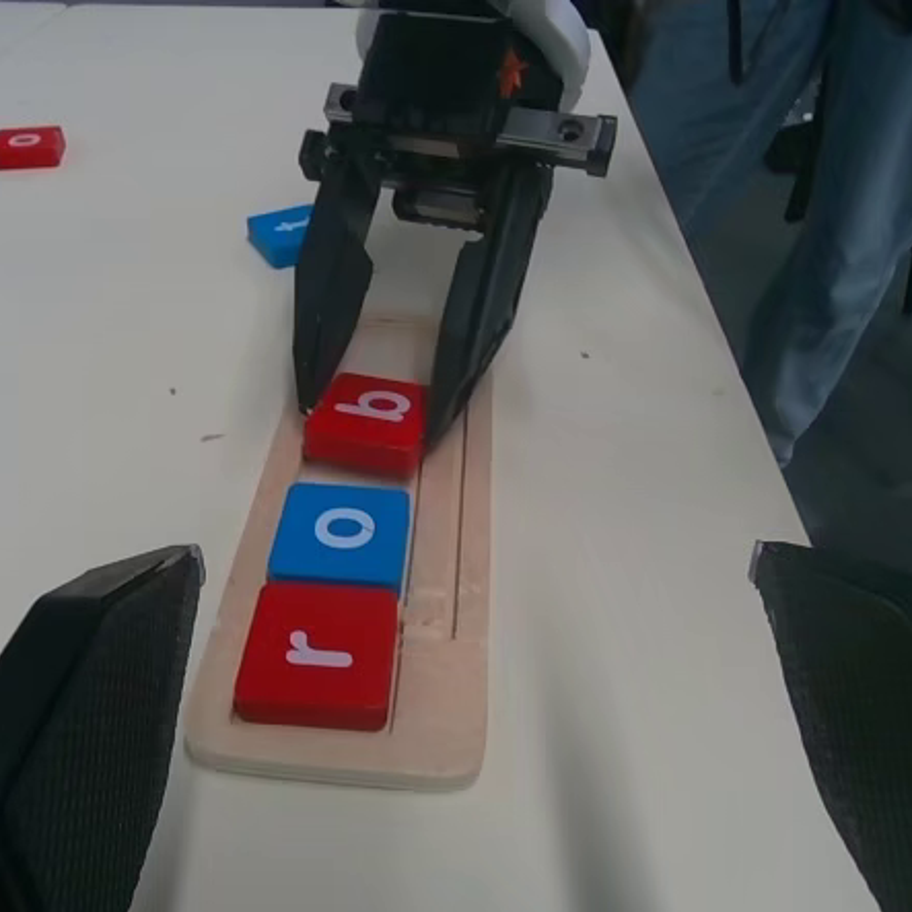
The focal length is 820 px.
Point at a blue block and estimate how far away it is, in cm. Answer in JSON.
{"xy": [342, 534], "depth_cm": 19.2}
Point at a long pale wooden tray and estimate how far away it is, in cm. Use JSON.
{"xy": [429, 746], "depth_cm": 16.2}
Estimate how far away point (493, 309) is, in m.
0.218
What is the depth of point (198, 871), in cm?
14.8
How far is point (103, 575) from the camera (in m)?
0.085
